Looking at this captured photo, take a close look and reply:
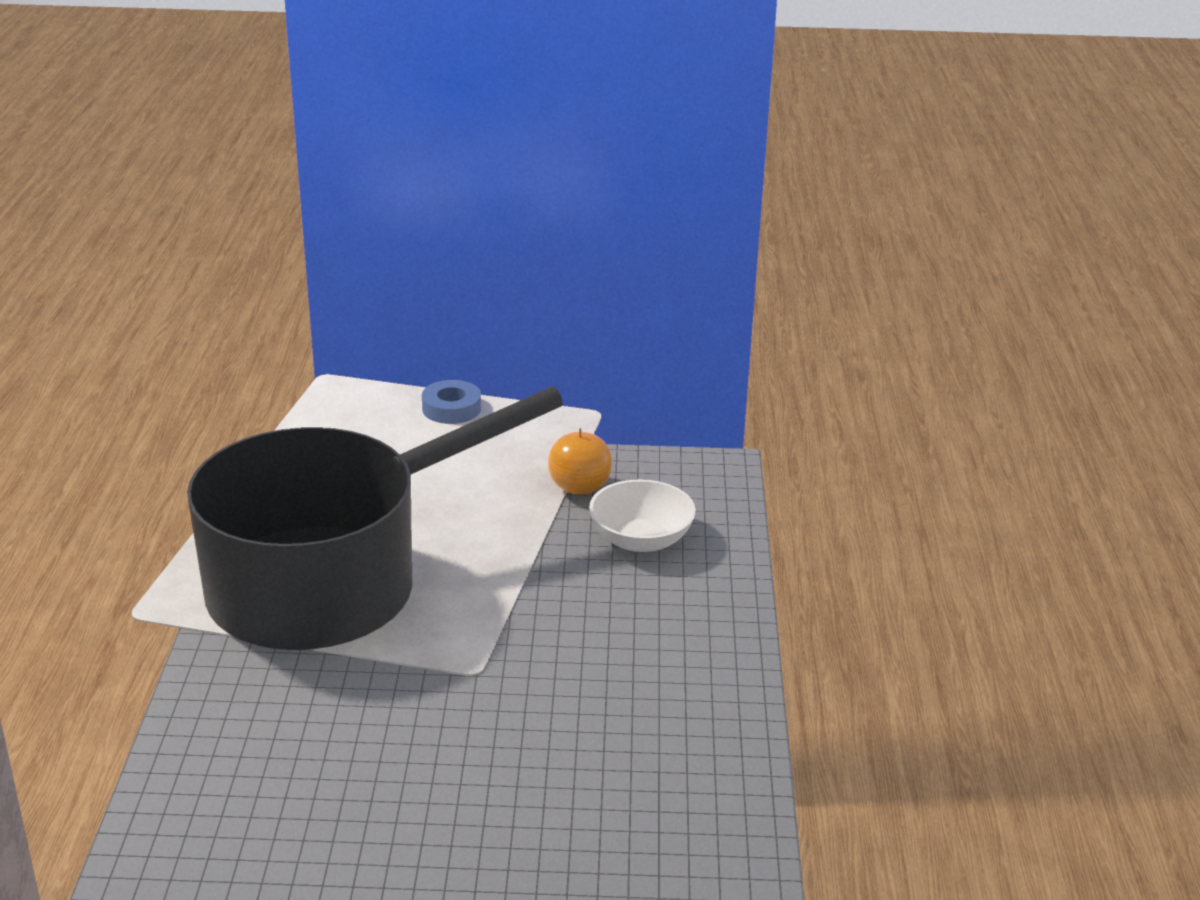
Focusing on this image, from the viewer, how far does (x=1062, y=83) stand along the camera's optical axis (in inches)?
215.45

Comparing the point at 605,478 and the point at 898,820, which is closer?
the point at 605,478

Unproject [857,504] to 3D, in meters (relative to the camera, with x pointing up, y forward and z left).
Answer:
(-0.108, 3.279, -0.509)

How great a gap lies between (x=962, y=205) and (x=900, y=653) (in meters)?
2.043

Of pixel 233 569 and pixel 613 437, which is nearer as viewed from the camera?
pixel 233 569

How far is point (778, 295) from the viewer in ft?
13.364

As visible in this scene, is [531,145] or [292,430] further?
[531,145]

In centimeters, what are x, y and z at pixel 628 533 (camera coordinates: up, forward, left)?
(-8.3, 164.6, -2.8)

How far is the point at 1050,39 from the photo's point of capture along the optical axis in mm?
5876

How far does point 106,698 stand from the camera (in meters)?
2.735

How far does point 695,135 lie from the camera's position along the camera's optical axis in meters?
1.984

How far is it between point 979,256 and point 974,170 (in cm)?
60.3

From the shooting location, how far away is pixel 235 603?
4.820ft

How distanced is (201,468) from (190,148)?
11.548 ft

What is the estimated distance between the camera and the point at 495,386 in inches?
85.48

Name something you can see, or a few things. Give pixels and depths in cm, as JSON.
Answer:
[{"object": "bowl", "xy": [642, 514], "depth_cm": 167.0}]

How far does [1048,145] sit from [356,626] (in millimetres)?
3977

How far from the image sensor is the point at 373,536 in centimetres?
145.3
